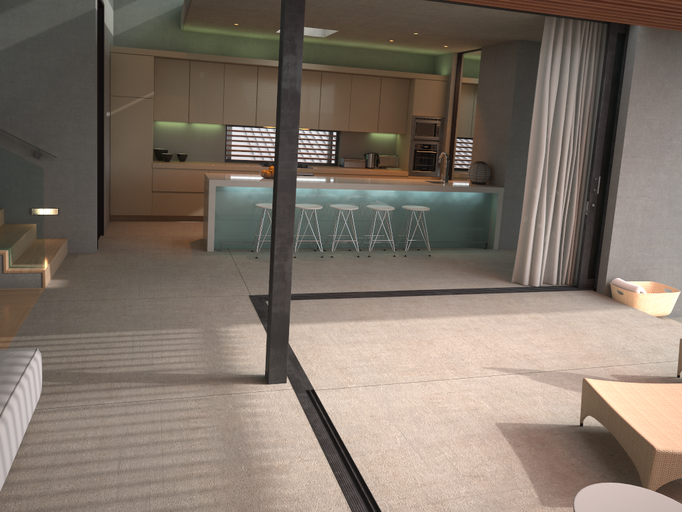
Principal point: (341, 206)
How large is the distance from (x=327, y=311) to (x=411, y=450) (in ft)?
7.50

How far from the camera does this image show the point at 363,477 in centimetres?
290

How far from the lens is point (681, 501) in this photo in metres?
2.86

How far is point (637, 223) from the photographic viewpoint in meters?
6.47

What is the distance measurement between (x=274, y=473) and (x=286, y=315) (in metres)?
1.08

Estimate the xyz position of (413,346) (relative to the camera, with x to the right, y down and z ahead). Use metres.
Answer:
(0.58, 1.11, 4.66)

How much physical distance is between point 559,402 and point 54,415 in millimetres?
3070

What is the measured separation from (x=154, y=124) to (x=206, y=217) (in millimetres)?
2672

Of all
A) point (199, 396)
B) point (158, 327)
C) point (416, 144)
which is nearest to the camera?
point (199, 396)

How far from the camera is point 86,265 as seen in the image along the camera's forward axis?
6369mm

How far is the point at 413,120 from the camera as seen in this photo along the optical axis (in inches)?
395

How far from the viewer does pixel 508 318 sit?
550 centimetres

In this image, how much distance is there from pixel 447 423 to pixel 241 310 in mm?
2319

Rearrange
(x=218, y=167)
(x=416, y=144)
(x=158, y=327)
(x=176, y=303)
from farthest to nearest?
1. (x=416, y=144)
2. (x=218, y=167)
3. (x=176, y=303)
4. (x=158, y=327)

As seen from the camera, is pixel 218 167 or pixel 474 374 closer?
pixel 474 374

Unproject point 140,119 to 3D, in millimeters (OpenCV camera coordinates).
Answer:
(-2977, -1291, 8754)

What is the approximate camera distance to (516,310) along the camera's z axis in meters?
5.75

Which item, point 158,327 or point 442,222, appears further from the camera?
point 442,222

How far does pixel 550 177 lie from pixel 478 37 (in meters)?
2.60

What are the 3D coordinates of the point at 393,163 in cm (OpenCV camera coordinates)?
(93, -76, 1051)

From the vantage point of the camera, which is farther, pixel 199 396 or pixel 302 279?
pixel 302 279

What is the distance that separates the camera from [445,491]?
9.28ft

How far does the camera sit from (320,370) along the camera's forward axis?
411 cm
